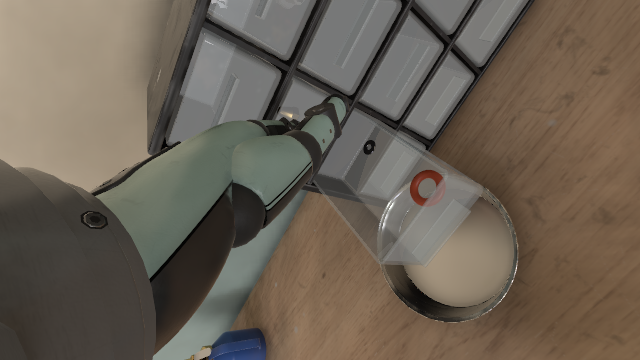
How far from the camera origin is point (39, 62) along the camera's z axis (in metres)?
0.292

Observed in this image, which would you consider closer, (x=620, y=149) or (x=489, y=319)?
(x=620, y=149)

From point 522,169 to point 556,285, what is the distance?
4.30 inches

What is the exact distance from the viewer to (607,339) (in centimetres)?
21.8

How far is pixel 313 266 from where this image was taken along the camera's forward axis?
49.7 cm

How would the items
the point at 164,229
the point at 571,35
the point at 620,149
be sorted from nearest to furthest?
the point at 164,229 → the point at 620,149 → the point at 571,35

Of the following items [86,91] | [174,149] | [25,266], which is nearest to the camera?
[25,266]

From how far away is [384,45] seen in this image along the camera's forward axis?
0.835 feet

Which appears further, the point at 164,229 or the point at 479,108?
the point at 479,108

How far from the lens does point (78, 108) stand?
327mm

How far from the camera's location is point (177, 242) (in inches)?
2.44

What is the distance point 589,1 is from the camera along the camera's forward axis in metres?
0.270

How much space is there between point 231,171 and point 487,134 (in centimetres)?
31.7

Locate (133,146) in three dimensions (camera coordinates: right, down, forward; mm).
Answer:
(-246, -44, 374)

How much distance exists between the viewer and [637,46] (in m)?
0.238

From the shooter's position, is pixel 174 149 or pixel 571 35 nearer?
pixel 174 149

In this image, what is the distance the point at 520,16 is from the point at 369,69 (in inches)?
7.71

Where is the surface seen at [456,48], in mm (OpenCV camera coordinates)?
(142, -137, 295)

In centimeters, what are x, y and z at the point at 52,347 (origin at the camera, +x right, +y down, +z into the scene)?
(-3.2, 2.0, 3.4)

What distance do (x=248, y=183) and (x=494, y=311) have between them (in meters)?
0.299

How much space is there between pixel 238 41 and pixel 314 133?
11.8 centimetres

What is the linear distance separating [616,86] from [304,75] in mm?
268

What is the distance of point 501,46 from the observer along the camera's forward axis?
1.053ft
